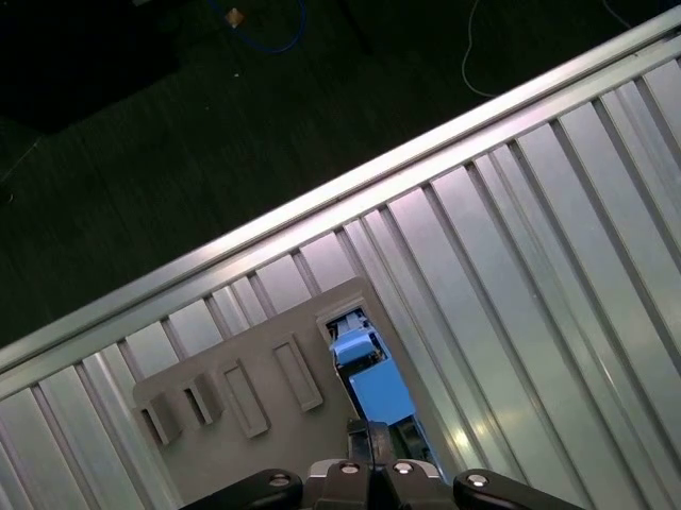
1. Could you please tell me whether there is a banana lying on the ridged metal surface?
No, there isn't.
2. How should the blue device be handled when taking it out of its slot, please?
Grip it gently by its sides and lift it straight out, avoiding pressure on any exposed parts.
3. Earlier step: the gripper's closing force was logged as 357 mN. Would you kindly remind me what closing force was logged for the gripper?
357 mN.
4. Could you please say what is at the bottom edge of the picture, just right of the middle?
It is the robot's dark gripper, with visible screws or bolts on it.
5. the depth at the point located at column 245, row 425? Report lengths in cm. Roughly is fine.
32 cm
